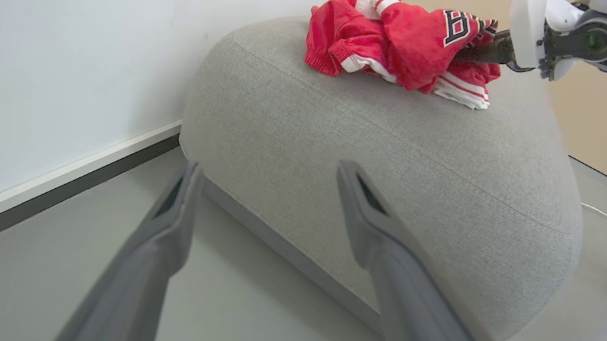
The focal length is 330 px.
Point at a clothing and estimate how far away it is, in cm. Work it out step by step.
Pixel: (396, 41)
Opposite edges: (397, 83), (414, 5)
Apparent size = sqrt((414 - 397)^2 + (83 - 5)^2) = 80 px
True size: about 9.4 cm
Depth = focal length * true size / apparent size = 330 * 9.4 / 80 = 38.8 cm
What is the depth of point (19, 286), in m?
0.436
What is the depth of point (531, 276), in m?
0.341
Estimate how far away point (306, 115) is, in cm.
42.7
